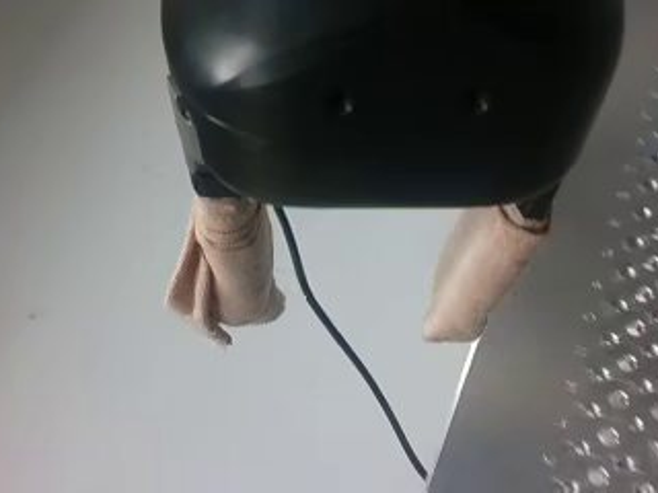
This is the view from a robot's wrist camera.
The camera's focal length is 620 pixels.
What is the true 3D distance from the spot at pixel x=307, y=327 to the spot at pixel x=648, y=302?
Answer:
about 0.847 m
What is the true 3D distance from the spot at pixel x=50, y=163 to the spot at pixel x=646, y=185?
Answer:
about 1.370 m
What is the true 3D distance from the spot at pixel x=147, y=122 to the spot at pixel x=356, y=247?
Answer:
about 0.593 m
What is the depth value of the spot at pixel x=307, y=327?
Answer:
about 1.143 m
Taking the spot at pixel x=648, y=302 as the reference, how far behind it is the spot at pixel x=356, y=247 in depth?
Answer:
about 0.880 m
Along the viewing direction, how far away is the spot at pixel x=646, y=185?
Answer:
about 0.365 m
